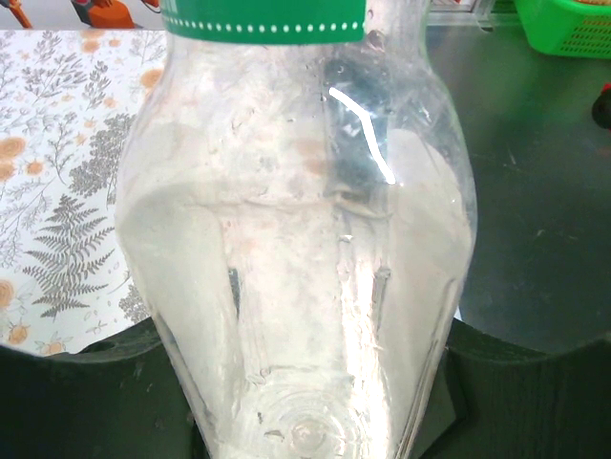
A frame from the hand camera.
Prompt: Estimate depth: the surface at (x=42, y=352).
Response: Its depth is about 37.2 centimetres.

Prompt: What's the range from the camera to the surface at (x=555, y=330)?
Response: It's roughly 39.6 centimetres from the lens.

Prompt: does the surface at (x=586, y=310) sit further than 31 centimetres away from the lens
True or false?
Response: True

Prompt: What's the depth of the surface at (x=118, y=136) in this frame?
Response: Somewhere near 51.2 centimetres.

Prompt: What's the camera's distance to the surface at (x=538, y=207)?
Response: That's 47.1 centimetres.

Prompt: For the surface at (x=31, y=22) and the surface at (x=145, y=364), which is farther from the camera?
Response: The surface at (x=31, y=22) is the farther one.

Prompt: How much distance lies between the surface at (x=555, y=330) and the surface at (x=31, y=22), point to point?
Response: Somewhere around 95.6 centimetres.

